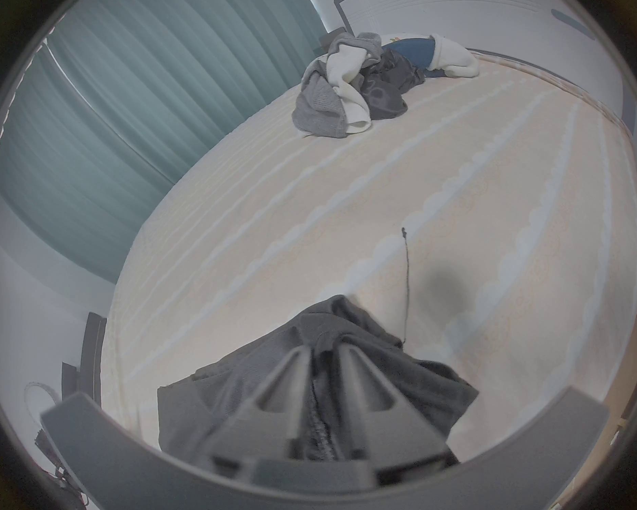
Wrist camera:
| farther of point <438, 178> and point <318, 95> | point <318, 95> |
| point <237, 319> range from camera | 15.9 cm |
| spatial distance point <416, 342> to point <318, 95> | 34.4 cm |
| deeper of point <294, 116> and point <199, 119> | point <199, 119> |
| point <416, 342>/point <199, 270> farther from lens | point <199, 270> |
